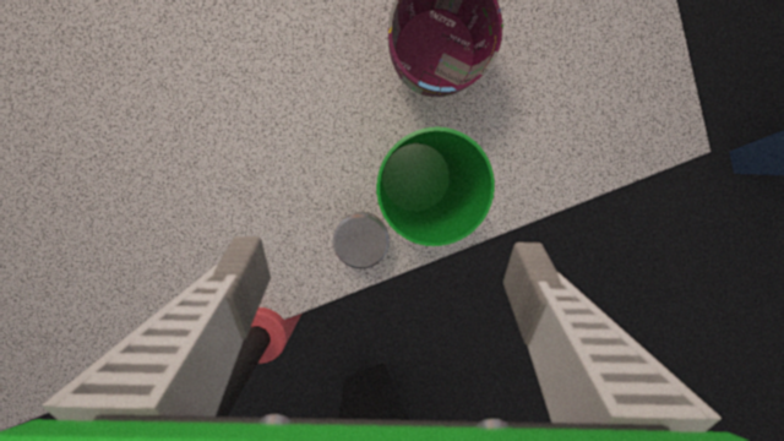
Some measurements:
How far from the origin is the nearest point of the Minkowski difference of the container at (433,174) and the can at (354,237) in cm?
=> 2.9 cm
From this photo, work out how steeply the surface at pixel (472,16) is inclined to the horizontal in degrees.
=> 81 deg
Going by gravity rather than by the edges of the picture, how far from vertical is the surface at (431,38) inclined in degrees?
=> 90 deg
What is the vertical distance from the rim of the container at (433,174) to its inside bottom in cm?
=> 19.5 cm
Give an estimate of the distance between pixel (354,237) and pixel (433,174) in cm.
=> 15.2 cm
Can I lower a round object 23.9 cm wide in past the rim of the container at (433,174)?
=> no
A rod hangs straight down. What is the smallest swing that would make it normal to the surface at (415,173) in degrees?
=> 0 deg
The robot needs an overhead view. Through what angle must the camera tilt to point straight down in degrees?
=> 10 deg
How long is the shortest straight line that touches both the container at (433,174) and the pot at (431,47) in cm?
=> 5.5 cm
